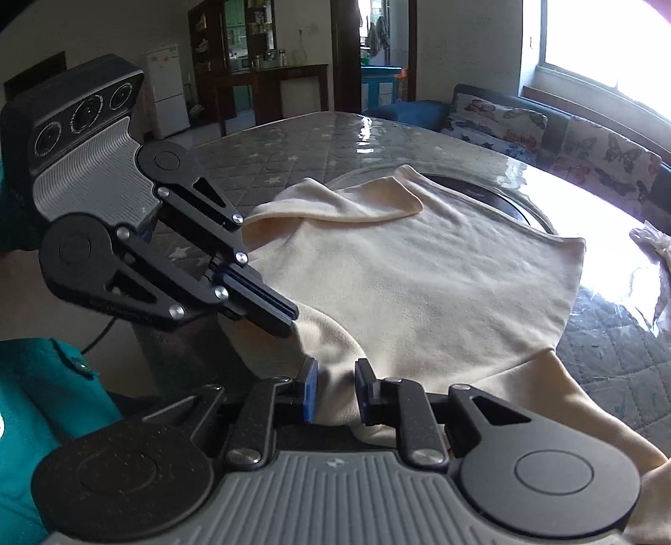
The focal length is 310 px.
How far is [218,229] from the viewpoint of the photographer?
0.170m

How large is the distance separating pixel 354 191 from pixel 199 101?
494.6 cm

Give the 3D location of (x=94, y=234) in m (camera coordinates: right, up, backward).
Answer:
(-0.122, 0.027, -0.120)

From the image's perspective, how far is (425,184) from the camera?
402mm

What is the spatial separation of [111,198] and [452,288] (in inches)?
9.99

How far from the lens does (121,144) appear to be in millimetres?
144

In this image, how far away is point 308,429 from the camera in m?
0.163

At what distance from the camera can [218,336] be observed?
0.221 m

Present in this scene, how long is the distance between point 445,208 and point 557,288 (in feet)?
0.547

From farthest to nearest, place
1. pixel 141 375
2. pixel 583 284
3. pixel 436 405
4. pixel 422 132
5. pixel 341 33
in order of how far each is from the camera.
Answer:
1. pixel 341 33
2. pixel 422 132
3. pixel 583 284
4. pixel 141 375
5. pixel 436 405

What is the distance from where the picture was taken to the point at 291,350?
0.555 feet

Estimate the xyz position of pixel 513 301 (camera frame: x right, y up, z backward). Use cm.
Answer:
(14.9, -1.1, -23.1)

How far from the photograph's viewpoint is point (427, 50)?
1657mm

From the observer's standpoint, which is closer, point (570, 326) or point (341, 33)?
point (570, 326)

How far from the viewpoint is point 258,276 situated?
0.588ft

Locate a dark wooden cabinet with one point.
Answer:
(248, 59)

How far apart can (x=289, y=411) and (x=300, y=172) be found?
0.424 m

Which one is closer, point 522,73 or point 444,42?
point 522,73
